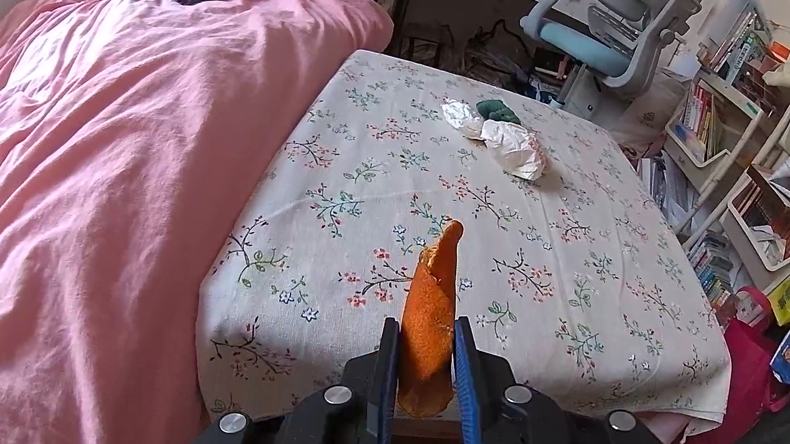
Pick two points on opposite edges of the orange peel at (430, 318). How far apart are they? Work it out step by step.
Real size ~ 1.9 cm
Edge pixels: (401, 317), (453, 320)
Apparent size = sqrt((453 - 401)**2 + (320 - 317)**2) = 52 px
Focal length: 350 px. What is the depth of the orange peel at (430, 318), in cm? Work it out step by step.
Depth = focal length * real size / apparent size = 350 * 1.9 / 52 = 12.8 cm
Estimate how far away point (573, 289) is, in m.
0.274
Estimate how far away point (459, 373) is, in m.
0.095
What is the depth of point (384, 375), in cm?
8.9
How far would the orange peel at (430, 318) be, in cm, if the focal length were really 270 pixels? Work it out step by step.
Depth = focal length * real size / apparent size = 270 * 1.9 / 52 = 9.9 cm
